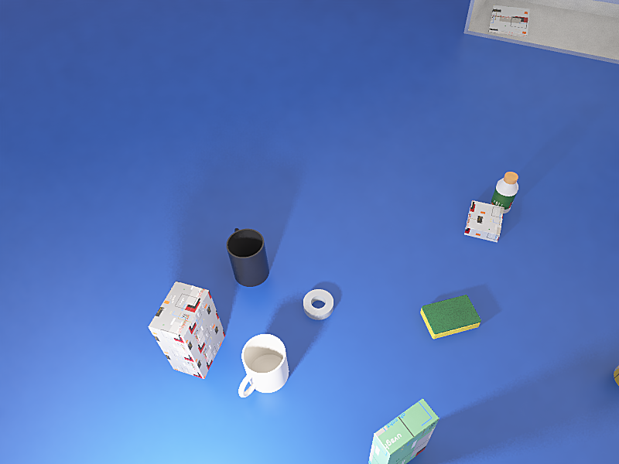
* **distance from camera to the mug at (250, 266):** 105 cm.
* **the spot at (85, 233) depth:** 123 cm.
* **distance from camera to the box at (188, 329):** 85 cm.
* **proximity winner the spot at (434, 366) vs the bottle at (505, 191):** The spot at (434, 366).
* **estimated 3D distance, the bottle at (505, 191) to the mug at (250, 266):** 63 cm.
* **the spot at (153, 56) minus the spot at (24, 352) depth:** 74 cm.
